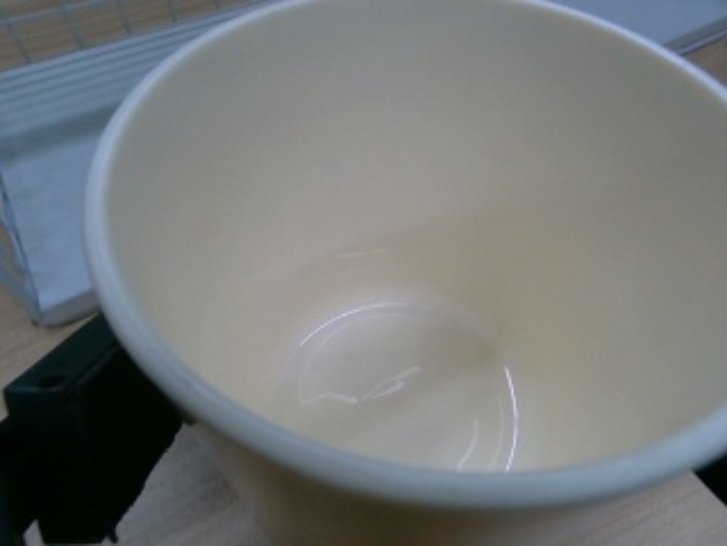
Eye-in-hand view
Q1. quick q: point x=503, y=98 under 200 mm from the cam?
A1. yes

Q2. How far into the scene is point x=628, y=53, counting from the camera? Tell me briefly.
A2. Point x=628, y=53 appears at a camera distance of 87 mm.

Q3. Point x=310, y=356 is how far from the camera? Tell me briefly.
A3. Point x=310, y=356 is at a depth of 136 mm.

Q4. Could you figure out which of point x=62, y=258 and point x=591, y=78 is farther away? Tell me briefly.
A4. For point x=62, y=258 versus point x=591, y=78, the deeper object is point x=62, y=258.

